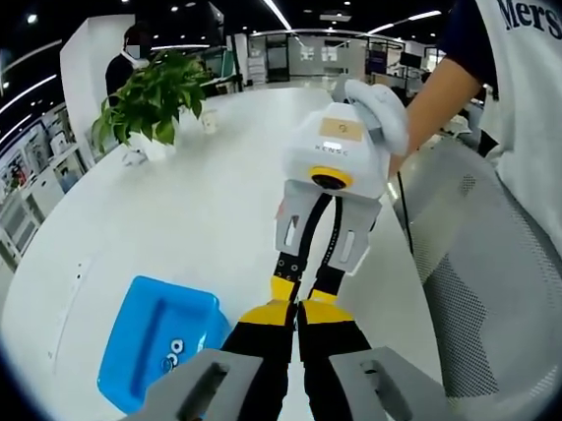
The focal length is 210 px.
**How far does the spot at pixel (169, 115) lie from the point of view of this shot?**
~459 mm

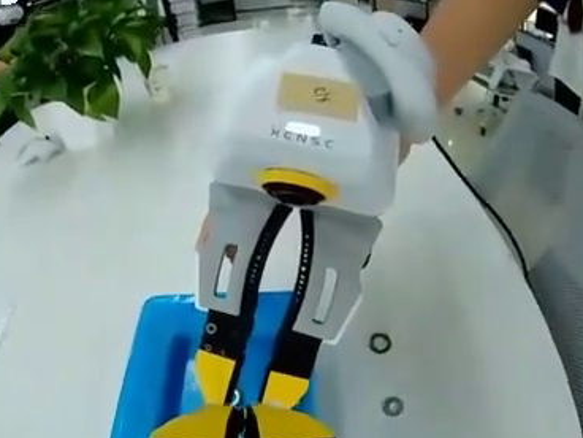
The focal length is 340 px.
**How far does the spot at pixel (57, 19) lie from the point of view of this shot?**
~418 mm

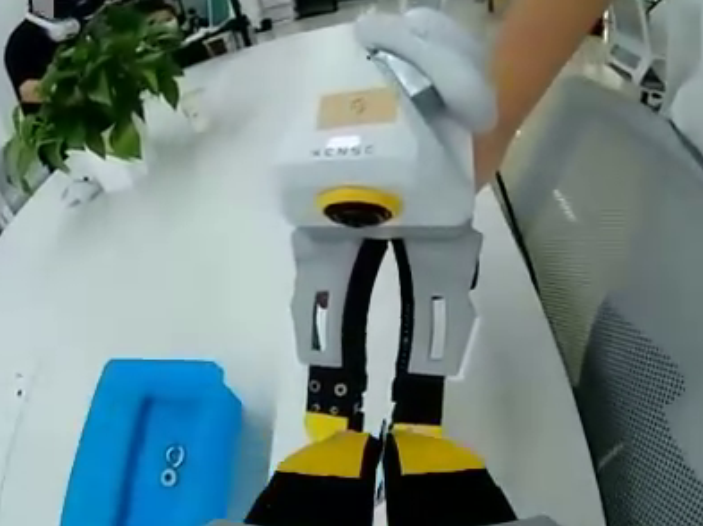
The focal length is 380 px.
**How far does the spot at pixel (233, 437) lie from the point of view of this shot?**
~247 mm

